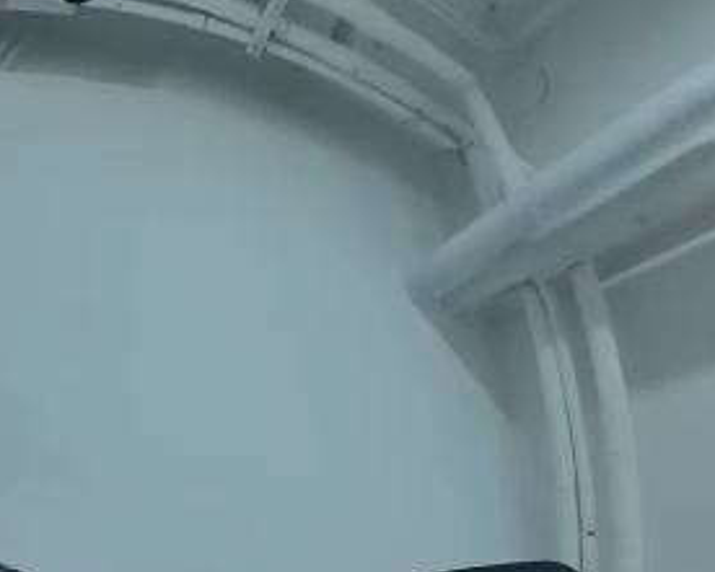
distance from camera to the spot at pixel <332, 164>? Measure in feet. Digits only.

5.5

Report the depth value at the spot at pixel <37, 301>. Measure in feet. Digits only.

2.5

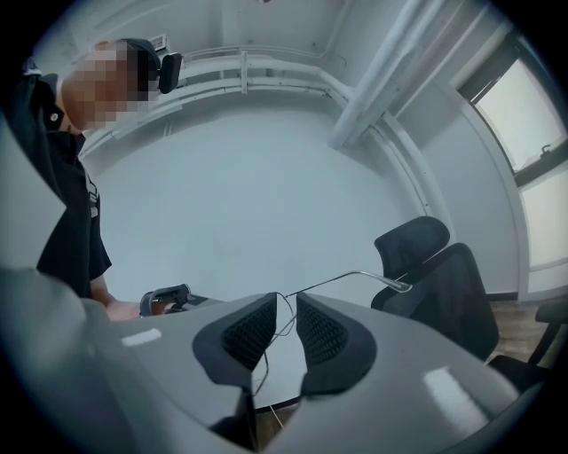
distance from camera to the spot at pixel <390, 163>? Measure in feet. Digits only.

3.6

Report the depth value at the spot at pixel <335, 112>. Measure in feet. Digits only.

4.2

